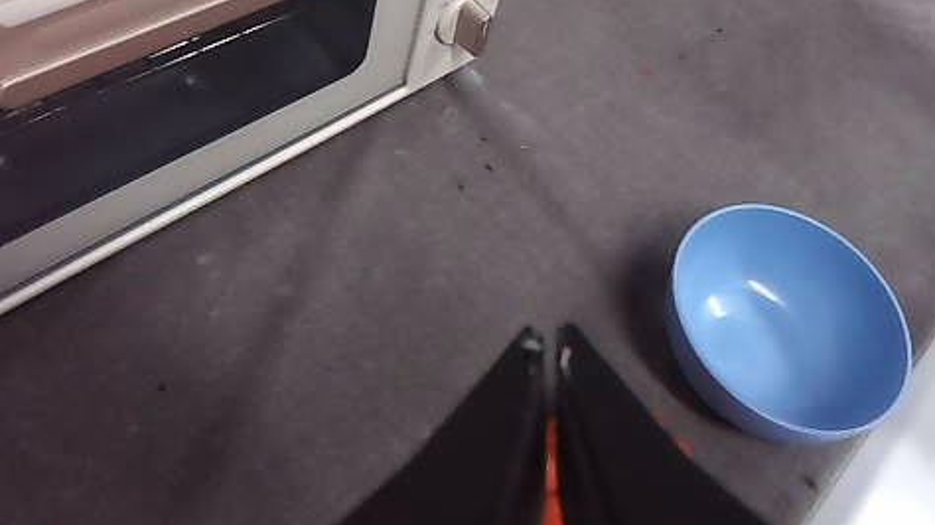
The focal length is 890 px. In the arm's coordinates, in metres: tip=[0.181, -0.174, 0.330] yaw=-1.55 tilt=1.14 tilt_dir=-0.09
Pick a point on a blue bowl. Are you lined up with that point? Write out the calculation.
Blue bowl: pixel (788, 334)
Where the gripper would land if it went straight down: below the image
Gap right in the image ≈ 0.208 m
Gap up in the image ≈ 0.209 m
Image right, in the arm's axes = (cos(yaw), sin(yaw)) = (cos(-1.55), sin(-1.55)) = (0.021, -1.000)
Image up, in the arm's axes = (-sin(yaw), cos(yaw)) = (1.000, 0.021)
Move = gap right × image right + gap up × image up = 0.208 × (0.021, -1.000) + 0.209 × (1.000, 0.021) = (0.213, -0.204) m
Target = tip + move = (0.181, -0.174) + (0.213, -0.204) = (0.394, -0.378) m
Distance to move = √(0.213² + (-0.204)²) = 0.295 m
Lined up (within 0.02 m)? 0.295 ≥ 0.02, so no
